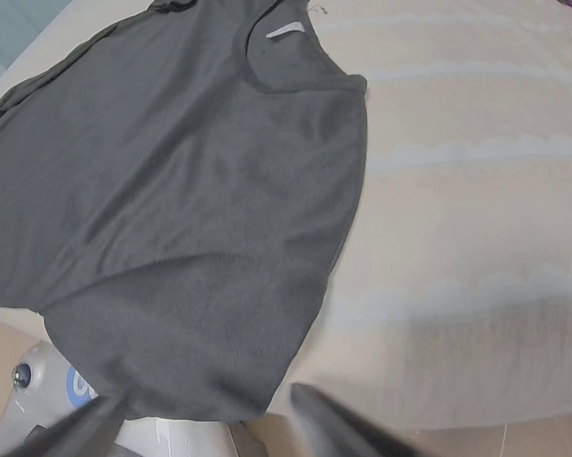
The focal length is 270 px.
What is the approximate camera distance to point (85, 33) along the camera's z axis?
0.38 m

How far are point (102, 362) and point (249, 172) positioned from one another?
5.64 inches

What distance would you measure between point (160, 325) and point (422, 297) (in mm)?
129

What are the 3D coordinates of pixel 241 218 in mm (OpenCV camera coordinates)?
(-23, -6, 143)

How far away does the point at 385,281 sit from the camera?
123 mm

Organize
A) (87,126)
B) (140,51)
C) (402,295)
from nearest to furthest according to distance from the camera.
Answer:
(402,295)
(87,126)
(140,51)

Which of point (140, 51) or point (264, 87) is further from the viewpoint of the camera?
point (140, 51)

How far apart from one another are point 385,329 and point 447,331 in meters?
0.03

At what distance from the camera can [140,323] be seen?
0.417 ft

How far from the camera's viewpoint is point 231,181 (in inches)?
6.06

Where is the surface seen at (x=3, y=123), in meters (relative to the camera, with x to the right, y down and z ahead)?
(-0.452, -0.197, 0.279)

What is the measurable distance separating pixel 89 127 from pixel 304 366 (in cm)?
26.9

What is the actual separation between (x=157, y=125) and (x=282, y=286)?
6.13 inches

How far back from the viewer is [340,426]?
3.05 inches

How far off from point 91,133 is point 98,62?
0.558 ft

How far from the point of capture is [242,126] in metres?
0.17

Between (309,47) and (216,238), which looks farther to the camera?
(309,47)

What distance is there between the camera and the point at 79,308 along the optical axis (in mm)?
132

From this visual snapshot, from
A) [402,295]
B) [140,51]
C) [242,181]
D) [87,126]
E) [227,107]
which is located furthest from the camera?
[140,51]

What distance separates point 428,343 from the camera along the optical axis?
0.368 feet

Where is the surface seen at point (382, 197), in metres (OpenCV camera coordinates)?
(0.049, -0.016, 0.140)

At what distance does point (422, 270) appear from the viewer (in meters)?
0.12
